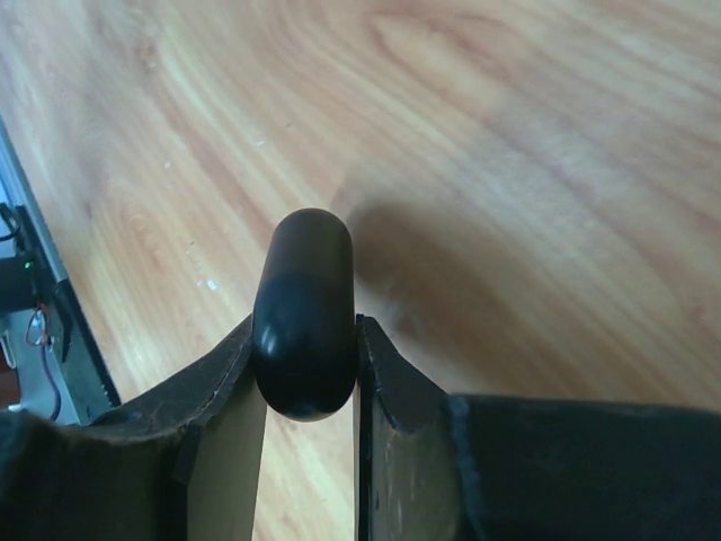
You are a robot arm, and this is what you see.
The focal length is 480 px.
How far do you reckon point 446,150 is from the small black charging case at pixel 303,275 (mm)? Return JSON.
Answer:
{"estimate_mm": 51}
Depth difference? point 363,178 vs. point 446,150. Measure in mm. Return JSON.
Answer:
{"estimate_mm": 23}
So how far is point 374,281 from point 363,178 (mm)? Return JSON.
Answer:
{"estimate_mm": 33}
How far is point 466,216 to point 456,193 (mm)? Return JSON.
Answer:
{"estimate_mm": 7}
